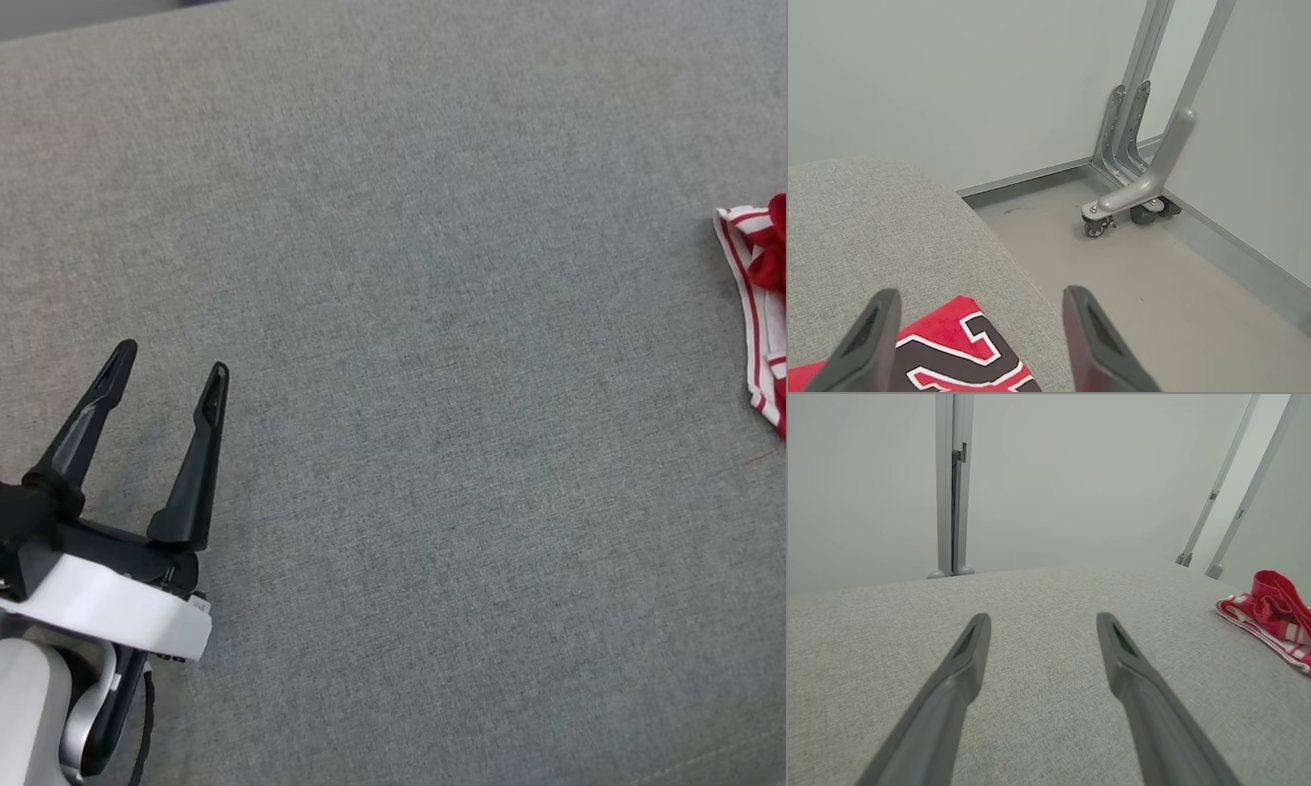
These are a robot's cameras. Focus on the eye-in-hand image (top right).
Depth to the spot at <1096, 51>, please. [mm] The spot at <1096, 51> sits about 812 mm away.
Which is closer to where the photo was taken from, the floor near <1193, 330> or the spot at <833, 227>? That's the spot at <833, 227>.
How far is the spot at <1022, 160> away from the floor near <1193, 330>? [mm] About 447 mm, straight-line.
